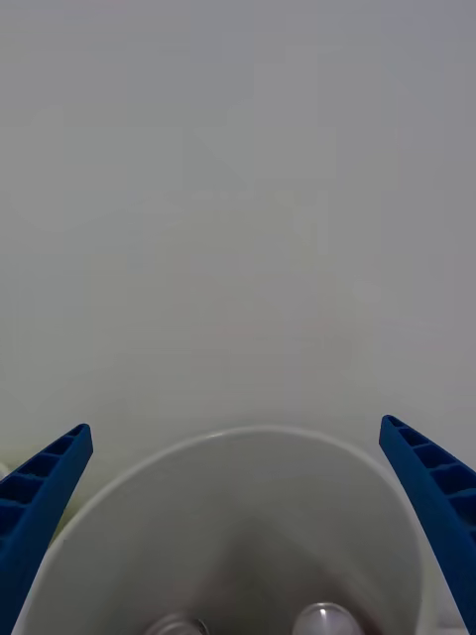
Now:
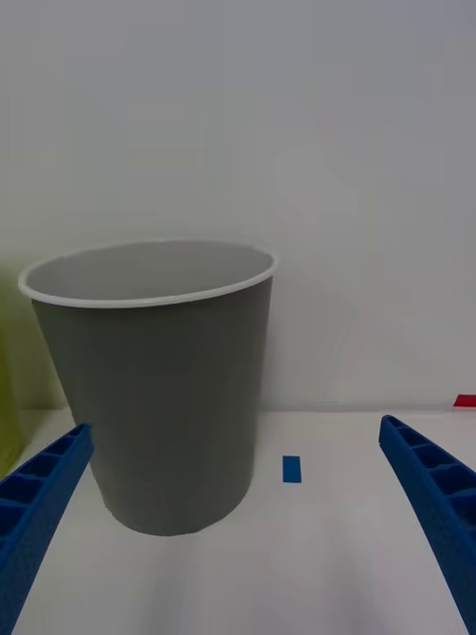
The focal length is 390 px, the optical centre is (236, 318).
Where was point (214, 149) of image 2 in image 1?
[278, 315]
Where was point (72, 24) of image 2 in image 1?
[68, 198]
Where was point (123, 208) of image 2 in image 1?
[166, 403]
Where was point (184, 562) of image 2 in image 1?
out of view
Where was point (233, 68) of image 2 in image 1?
[290, 208]
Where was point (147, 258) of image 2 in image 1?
[206, 468]
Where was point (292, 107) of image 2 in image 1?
[386, 243]
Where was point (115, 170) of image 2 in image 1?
[148, 359]
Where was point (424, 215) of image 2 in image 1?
out of view
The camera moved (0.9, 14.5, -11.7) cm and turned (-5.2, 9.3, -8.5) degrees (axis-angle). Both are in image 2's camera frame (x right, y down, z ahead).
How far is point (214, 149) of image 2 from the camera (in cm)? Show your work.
Same point in image 1: (278, 315)
Lens distortion: small
Corrected for the turn = (278, 315) rotated by (5.2, -9.3, 8.5) degrees = (217, 281)
Disparity in y = 281 − 149 = 132 px
Pixels from centre = 281 − 318 = -37 px
Depth = (focal length × move down − pixels from centre × move ahead) / disparity = (390 × 14.5 − (-37) × (-11.7)) / 132 = (5655 − 432.9) / 132 = 5222.1 / 132 = 39.6 cm
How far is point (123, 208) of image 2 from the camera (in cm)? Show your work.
Same point in image 1: (166, 403)
Lens distortion: small
Corrected for the turn = (166, 403) rotated by (5.2, -9.3, 8.5) degrees = (90, 353)
Disparity in y = 353 − 208 = 145 px
Pixels from centre = 353 − 318 = 35 px
Depth = (focal length × move down − pixels from centre × move ahead) / disparity = (390 × 14.5 − 35 × (-11.7)) / 145 = (5655 − (-409.5)) / 145 = 6064.5 / 145 = 41.8 cm
